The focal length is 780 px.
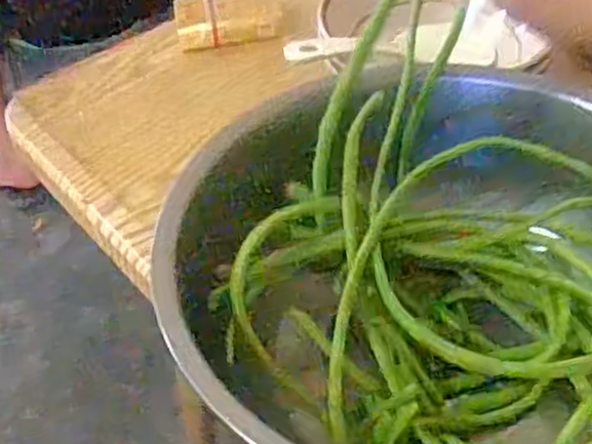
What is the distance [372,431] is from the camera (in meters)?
0.391

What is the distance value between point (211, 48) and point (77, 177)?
17.7 centimetres

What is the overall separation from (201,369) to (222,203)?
0.368 ft

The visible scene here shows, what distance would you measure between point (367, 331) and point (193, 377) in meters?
0.121

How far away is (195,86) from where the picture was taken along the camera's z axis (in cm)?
66.1

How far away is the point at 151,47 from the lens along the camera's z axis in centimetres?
69.9

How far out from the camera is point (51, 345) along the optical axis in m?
1.354

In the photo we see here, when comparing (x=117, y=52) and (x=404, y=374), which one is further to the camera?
(x=117, y=52)

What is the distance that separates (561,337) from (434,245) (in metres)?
0.086

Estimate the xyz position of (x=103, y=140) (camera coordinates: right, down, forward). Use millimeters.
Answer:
(-154, -64, 620)

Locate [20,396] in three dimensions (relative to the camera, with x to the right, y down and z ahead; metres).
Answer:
(-0.475, 0.300, 1.294)

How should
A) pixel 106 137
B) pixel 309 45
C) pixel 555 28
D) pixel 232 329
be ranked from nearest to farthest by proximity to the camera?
pixel 555 28
pixel 232 329
pixel 309 45
pixel 106 137

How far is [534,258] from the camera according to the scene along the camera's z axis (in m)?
0.443

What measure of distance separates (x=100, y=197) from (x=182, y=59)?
0.584 feet

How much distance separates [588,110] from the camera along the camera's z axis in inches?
17.82

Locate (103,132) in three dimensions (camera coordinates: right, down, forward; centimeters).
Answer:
(-15.6, -7.2, 62.6)

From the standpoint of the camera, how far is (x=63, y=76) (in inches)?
26.59

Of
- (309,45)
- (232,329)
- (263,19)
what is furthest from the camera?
(263,19)

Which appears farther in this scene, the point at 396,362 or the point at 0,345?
the point at 0,345

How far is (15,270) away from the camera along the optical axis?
1.449 meters

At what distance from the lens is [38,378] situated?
131.9cm

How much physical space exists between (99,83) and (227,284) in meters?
0.333

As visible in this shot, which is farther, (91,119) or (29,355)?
(29,355)
